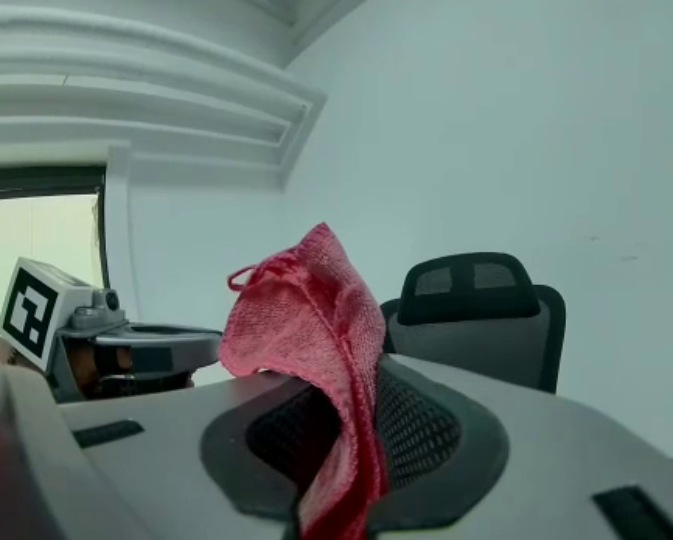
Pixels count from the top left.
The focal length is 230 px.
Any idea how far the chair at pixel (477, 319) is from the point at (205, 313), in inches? 47.9 inches
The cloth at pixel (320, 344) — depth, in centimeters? 10.6 centimeters
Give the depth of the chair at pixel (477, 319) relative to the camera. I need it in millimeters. 559 millimeters
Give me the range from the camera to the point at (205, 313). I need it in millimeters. 1168 millimeters
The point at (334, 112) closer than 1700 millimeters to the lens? yes
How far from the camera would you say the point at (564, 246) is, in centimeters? 55.7 centimeters
